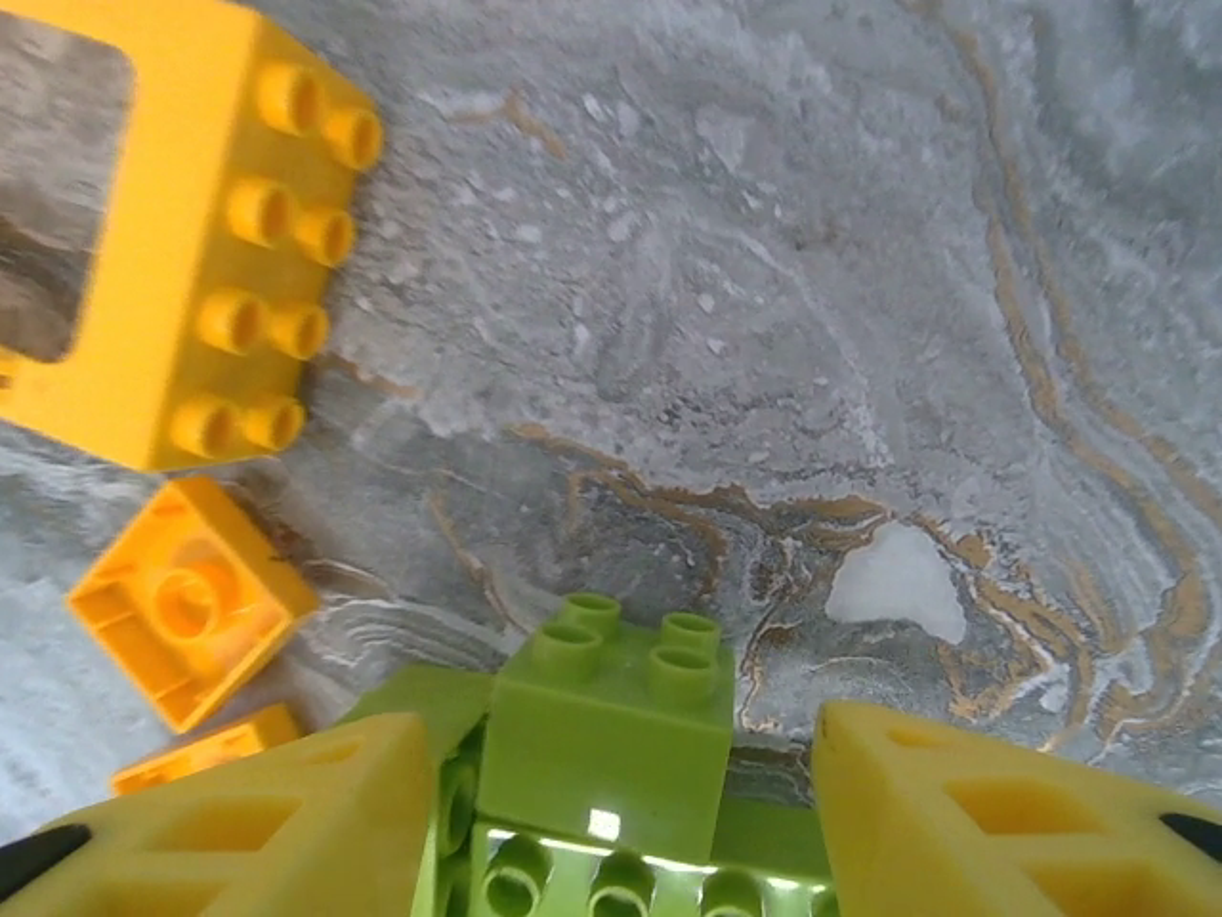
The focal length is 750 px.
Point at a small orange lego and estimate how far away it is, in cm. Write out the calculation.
Location: (193, 600)
Edge pixels: (118, 664), (260, 533)
Span in the image = √((260 - 118)² + (664 - 533)²) = 193 px
Real span ≈ 3.3 cm
Depth = focal length · real span / span in the image = 750 · 3.3 / 193 = 12.8 cm
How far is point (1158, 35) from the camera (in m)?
0.11
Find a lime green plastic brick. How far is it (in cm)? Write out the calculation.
Location: (613, 711)
Edge pixels: (491, 700), (729, 744)
Span in the image = √((729 - 491)² + (744 - 700)²) = 242 px
Real span ≈ 3.1 cm
Depth = focal length · real span / span in the image = 750 · 3.1 / 242 = 9.6 cm
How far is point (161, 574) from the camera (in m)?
0.13
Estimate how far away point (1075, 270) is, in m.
0.11
